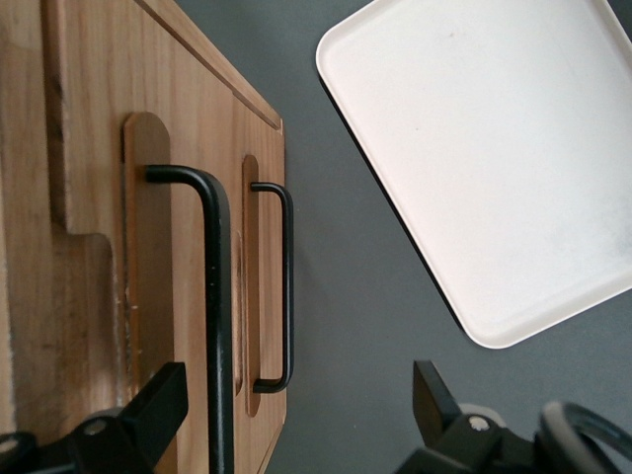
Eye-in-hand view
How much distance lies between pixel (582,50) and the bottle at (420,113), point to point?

I can't tell, because I don't see any bottle.

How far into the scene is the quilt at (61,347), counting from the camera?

This image doesn't seem to have a quilt in it.

